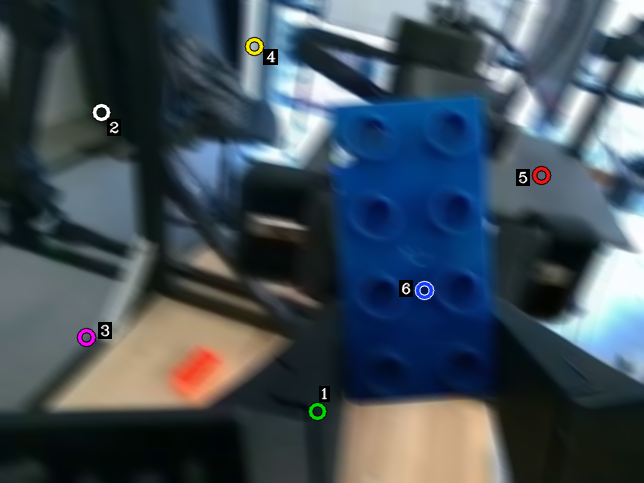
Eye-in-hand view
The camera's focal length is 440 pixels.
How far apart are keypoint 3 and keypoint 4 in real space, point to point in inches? 133.5 inches.
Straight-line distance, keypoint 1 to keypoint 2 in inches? 139.9 inches.
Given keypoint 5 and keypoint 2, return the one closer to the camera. Keypoint 5.
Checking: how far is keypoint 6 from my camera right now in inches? 3.6 inches.
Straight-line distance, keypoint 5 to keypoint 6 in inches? 45.8 inches.
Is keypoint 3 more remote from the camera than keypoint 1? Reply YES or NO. YES.
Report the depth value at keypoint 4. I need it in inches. 141.3 inches.
